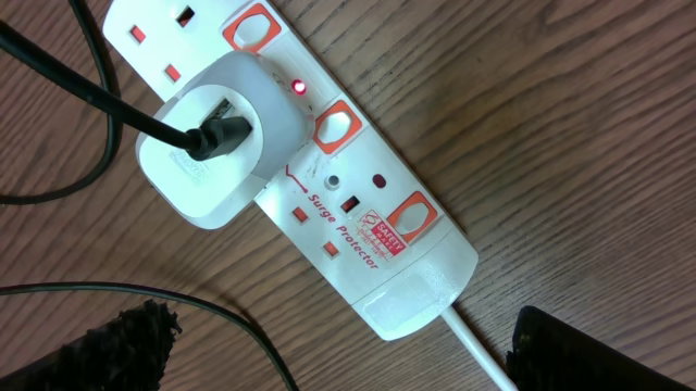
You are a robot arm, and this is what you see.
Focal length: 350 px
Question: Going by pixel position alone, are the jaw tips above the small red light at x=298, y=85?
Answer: no

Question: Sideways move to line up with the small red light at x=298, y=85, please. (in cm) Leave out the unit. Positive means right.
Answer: -2.1

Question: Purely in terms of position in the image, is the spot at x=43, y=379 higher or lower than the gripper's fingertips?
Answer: lower

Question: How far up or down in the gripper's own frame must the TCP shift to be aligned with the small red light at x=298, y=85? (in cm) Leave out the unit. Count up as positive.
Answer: 5.0

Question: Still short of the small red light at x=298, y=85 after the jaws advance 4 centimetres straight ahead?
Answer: yes

